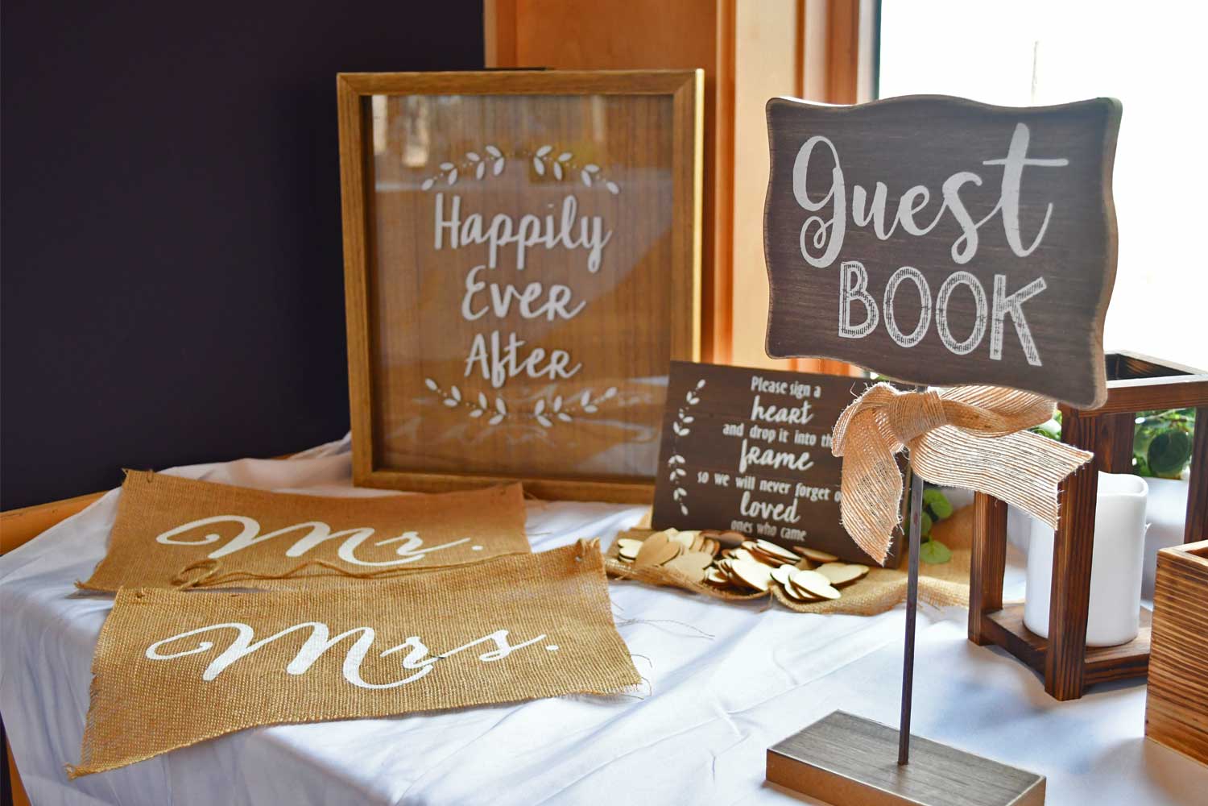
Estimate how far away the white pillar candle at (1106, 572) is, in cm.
84.6
